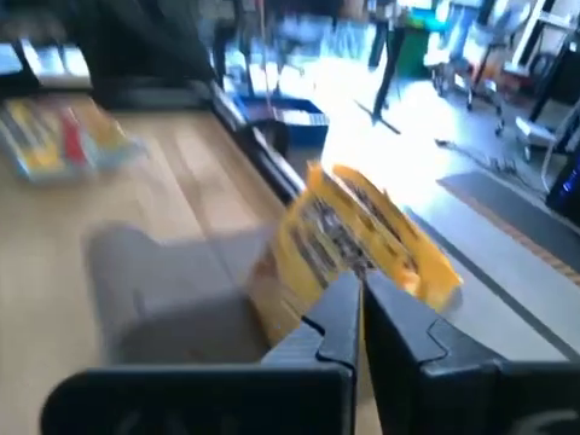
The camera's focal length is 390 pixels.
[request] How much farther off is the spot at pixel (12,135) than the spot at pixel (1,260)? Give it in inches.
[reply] about 3.4 inches
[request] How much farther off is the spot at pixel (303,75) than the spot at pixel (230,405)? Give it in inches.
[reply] about 142.8 inches
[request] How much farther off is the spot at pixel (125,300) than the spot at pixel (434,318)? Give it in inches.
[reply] about 9.0 inches
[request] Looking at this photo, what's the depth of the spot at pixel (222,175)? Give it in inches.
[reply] about 18.3 inches
